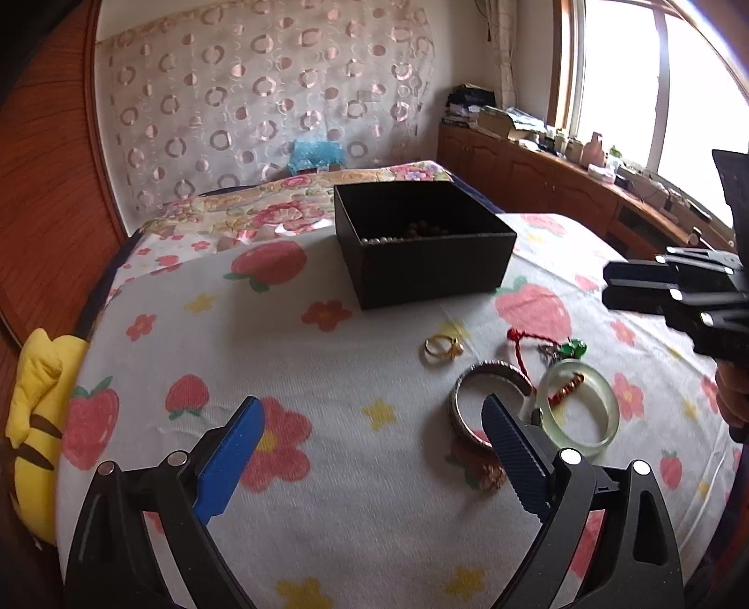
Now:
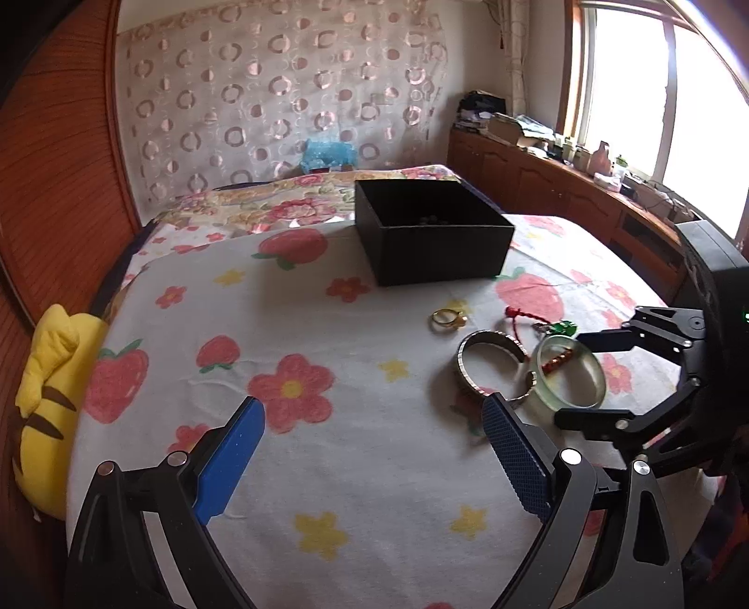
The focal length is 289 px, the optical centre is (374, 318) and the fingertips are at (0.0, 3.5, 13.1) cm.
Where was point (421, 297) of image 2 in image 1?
[411, 321]
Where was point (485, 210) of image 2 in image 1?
[481, 213]
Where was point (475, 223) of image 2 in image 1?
[473, 232]
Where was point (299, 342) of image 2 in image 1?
[273, 382]
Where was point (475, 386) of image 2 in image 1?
[474, 430]
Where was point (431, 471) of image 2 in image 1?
[423, 533]
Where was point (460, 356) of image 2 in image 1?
[457, 394]
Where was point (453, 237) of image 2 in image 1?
[444, 251]
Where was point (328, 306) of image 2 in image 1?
[305, 336]
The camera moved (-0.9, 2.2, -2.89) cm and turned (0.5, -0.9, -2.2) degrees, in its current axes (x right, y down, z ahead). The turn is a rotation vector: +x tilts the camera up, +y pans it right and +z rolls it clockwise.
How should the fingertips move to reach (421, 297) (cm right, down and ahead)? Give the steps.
Same point in image 1: (411, 321)
Lens distortion: small
Without the rotation = (411, 321) rotated by (-0.5, 0.9, 2.2) degrees = (415, 325)
Shift in y = 325 - 297 = 28 px
Pixels from centre = 325 - 318 = 7 px
Depth = (focal length * move down - pixels from centre * move ahead) / shift = (289 * 2.2 - 7 * (-2.89)) / 28 = (635.8 - (-20.23)) / 28 = 656.03 / 28 = 23.4 cm
Right of the camera = (x - centre x) * depth / focal length = (421 - 374) * 23.4 / 289 = 3.8 cm
Down from the camera = (y - centre y) * depth / focal length = (297 - 318) * 23.4 / 289 = -1.7 cm
From the fingertips = (right, down, depth) - fingertips = (3.8, -1.7, 23.4) - (0.0, 3.5, 13.1) = (3.8, -5.2, 10.3) cm
Between the fingers? no
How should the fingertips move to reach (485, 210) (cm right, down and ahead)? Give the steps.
Same point in image 1: (481, 213)
Lens distortion: too large to triangulate
Depth ≈ 26.4 cm
Right of the camera ≈ 11.3 cm
Down from the camera ≈ -11.0 cm
From the fingertips = (right, down, depth) - fingertips = (11.3, -11.0, 26.4) - (0.0, 3.5, 13.1) = (11.3, -14.5, 13.3) cm
Between the fingers? no
